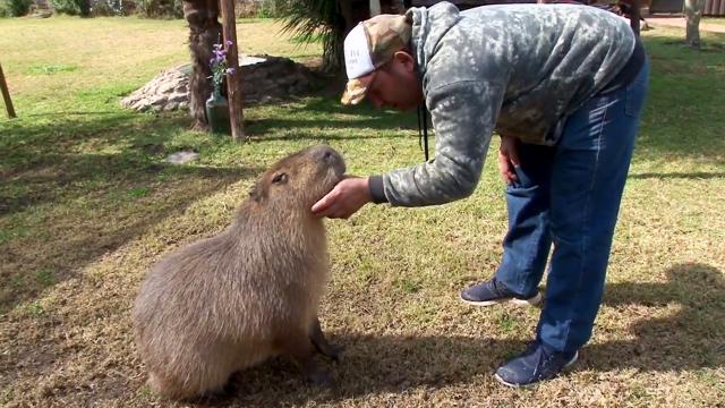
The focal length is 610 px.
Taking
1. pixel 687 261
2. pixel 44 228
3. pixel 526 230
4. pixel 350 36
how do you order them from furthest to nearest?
pixel 44 228 → pixel 687 261 → pixel 526 230 → pixel 350 36

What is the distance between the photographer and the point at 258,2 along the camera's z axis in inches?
784

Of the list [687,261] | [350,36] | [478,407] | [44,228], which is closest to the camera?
[350,36]

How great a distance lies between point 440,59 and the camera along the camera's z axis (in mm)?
2068

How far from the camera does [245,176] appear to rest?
5.32m

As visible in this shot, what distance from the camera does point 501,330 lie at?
312 cm

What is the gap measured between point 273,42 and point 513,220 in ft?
37.2

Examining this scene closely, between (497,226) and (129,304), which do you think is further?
(497,226)

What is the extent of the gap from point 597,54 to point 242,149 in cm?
437

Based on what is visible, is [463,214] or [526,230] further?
[463,214]

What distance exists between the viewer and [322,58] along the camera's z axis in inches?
400

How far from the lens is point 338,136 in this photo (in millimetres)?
6457

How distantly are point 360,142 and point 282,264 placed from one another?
381 centimetres

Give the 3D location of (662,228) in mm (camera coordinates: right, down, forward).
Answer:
(2033, 165, 4117)

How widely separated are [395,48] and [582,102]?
2.48 ft

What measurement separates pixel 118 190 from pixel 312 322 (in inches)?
119

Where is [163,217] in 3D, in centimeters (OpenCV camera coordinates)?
(-149, 10, 454)

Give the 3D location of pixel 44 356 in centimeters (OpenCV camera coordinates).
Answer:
(-159, 76, 303)

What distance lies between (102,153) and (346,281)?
3665 mm

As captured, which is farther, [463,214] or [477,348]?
[463,214]

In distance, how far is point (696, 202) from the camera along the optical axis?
4.50 meters

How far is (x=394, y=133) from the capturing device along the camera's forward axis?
654cm

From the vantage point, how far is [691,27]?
1166 centimetres
